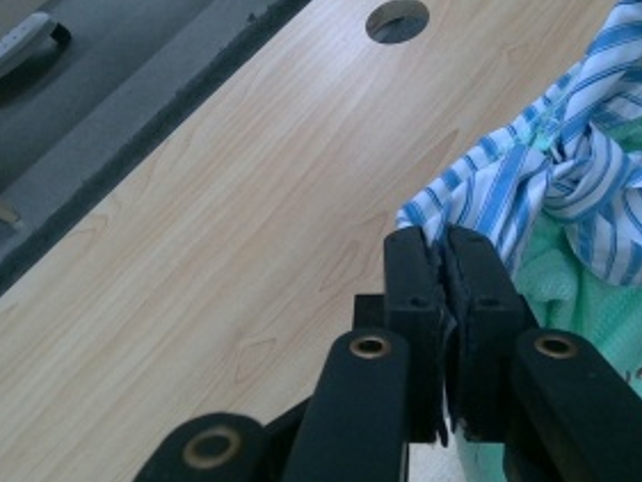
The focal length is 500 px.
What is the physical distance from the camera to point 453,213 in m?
0.095

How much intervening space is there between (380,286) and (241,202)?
0.118m

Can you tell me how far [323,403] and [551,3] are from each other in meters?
0.364

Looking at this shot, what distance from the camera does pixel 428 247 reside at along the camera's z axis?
0.097 m

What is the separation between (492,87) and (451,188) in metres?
0.248

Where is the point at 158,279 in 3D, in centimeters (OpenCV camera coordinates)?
(-10.3, 2.5, 33.3)

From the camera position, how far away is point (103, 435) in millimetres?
296

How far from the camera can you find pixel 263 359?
28.3cm

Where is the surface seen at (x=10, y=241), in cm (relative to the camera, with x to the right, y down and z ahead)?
(-71.0, 0.0, 123.6)

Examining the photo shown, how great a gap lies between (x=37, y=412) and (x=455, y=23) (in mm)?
373

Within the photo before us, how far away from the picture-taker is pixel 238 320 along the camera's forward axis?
0.300 metres

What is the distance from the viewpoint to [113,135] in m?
1.304

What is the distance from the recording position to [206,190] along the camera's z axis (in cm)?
35.5

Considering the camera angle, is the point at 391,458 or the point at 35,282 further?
the point at 35,282

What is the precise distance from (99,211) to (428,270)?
344 millimetres

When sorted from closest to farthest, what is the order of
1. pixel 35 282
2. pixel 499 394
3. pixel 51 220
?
pixel 499 394 → pixel 35 282 → pixel 51 220

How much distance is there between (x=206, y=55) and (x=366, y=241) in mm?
1187

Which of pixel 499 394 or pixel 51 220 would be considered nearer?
pixel 499 394

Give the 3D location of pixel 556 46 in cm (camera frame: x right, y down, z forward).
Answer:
(15.6, -12.9, 31.1)

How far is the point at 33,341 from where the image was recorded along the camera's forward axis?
1.130 feet

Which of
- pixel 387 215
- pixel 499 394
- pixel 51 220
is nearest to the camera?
pixel 499 394

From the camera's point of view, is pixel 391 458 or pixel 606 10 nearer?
pixel 391 458

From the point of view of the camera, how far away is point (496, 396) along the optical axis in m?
0.075
